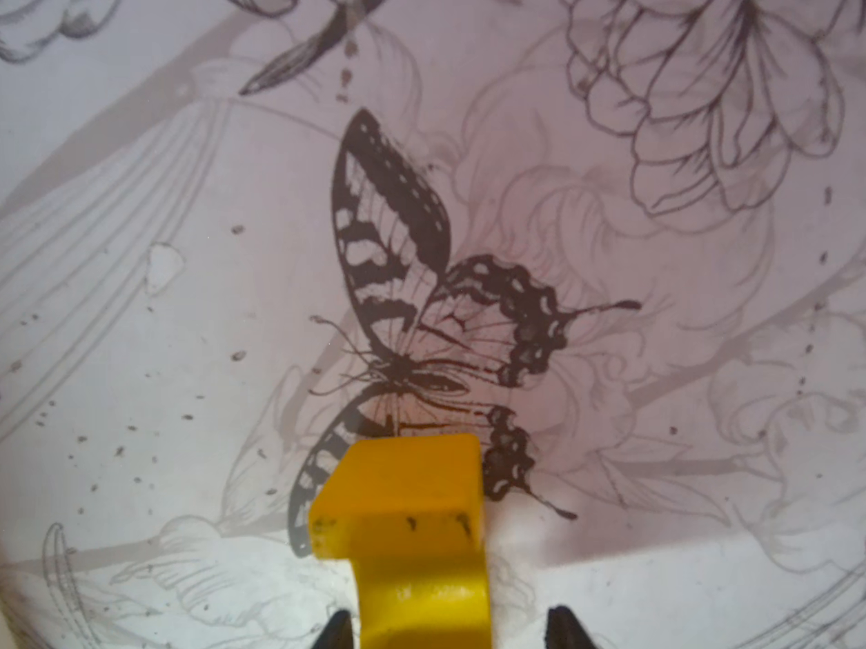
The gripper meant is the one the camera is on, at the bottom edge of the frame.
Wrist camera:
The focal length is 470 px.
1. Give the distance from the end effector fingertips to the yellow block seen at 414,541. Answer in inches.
~1.2 in
